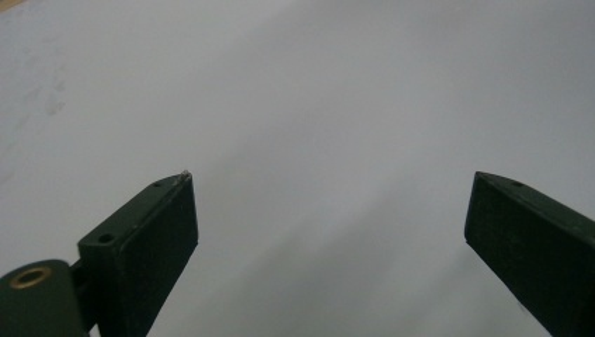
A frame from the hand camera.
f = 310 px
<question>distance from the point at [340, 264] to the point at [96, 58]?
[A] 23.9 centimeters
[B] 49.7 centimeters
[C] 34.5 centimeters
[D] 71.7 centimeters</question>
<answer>A</answer>
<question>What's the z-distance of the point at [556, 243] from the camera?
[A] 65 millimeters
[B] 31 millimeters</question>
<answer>A</answer>
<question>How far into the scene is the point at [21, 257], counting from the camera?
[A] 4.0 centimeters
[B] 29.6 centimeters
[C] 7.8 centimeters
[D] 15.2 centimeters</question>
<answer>D</answer>
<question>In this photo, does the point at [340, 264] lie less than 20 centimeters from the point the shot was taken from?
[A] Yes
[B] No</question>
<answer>A</answer>
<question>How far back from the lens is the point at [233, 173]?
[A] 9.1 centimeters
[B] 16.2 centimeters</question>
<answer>B</answer>
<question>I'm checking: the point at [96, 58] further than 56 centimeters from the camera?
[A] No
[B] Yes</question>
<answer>A</answer>
